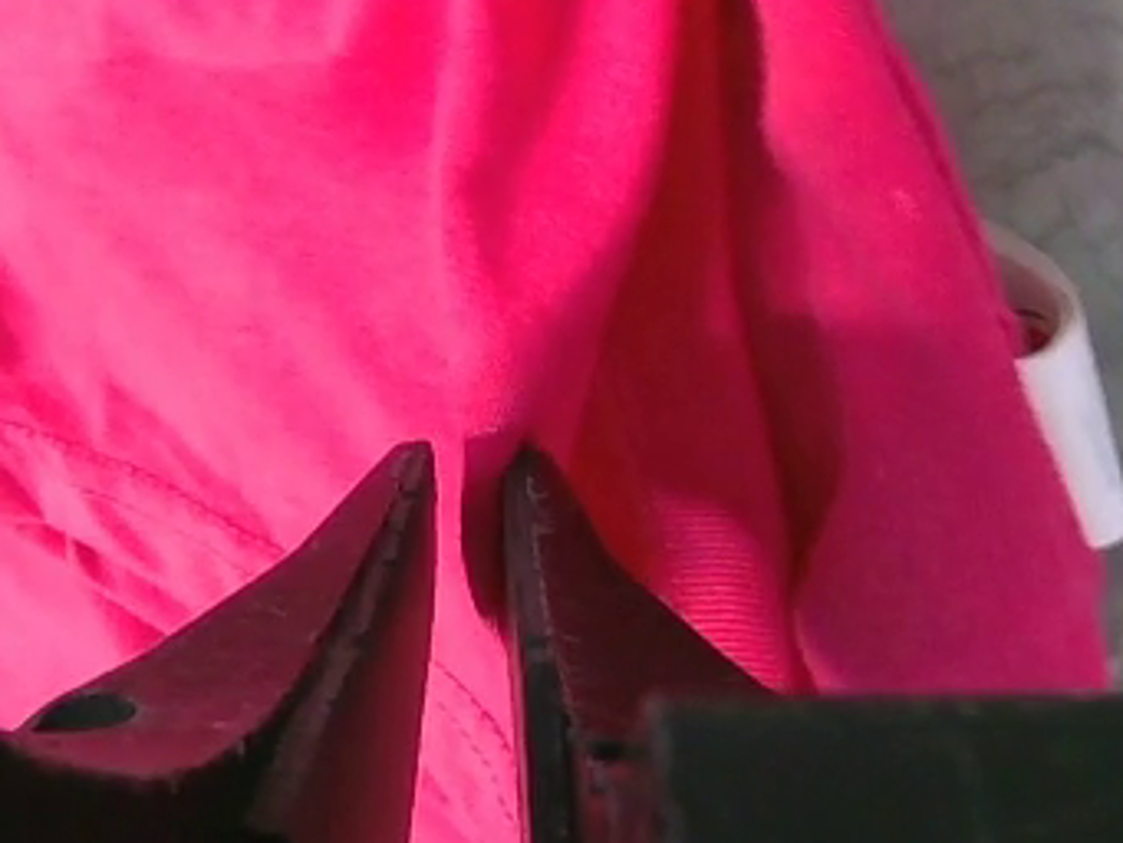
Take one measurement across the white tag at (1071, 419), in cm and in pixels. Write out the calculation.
Physical span ≈ 2.9 cm
Edges: (1027, 243), (1104, 549)
Span in the image = √((1104 - 1027)² + (549 - 243)²) = 316 px
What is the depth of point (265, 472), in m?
0.202
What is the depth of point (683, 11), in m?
0.123
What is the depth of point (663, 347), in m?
0.140
